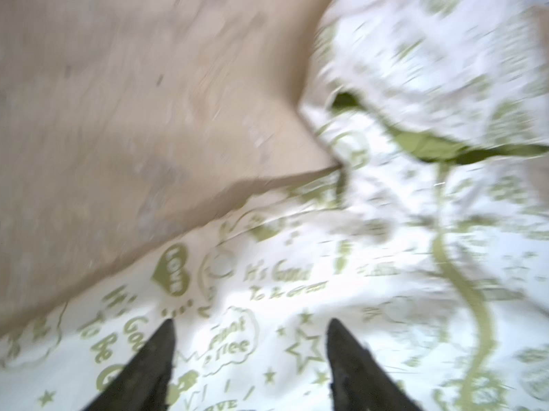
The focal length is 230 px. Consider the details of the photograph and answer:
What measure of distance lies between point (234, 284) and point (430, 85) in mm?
222

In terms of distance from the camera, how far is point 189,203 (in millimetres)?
169

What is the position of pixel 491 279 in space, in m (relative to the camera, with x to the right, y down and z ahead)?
(0.196, 0.063, 0.232)

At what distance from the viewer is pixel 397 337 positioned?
19.4 centimetres

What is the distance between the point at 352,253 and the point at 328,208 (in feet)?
0.125

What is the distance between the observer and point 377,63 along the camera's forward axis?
19.1 cm

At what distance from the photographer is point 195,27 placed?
0.645 ft

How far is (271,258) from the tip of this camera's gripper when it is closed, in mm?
76

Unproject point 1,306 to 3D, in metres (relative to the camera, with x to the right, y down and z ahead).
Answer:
(-0.163, 0.057, 0.121)

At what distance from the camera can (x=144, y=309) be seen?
0.135 m

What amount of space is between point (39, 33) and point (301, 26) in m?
0.224

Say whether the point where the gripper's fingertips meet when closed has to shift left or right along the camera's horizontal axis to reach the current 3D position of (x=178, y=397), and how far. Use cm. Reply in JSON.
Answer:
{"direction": "left", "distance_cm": 4.6}

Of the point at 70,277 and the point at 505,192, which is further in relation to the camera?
the point at 505,192

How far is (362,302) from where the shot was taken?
0.196m

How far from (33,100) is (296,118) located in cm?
20.1

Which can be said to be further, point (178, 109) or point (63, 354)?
point (178, 109)

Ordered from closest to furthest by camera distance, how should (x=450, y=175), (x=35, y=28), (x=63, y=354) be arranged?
(x=63, y=354) < (x=35, y=28) < (x=450, y=175)

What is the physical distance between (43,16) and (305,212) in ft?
0.806

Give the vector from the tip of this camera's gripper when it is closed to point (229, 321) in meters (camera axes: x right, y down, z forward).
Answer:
(-0.021, 0.023, 0.057)

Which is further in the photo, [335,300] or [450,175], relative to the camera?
[450,175]

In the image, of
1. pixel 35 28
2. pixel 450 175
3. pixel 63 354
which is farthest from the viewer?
pixel 450 175

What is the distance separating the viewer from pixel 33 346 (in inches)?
4.55

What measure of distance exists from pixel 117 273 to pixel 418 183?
0.806 feet

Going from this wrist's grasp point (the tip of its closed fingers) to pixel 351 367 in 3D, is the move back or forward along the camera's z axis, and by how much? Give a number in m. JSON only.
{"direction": "back", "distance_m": 0.018}

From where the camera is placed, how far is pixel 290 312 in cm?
17.5

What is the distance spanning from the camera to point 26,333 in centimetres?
11.8

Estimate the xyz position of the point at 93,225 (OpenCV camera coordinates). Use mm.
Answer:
(-123, 13, 145)
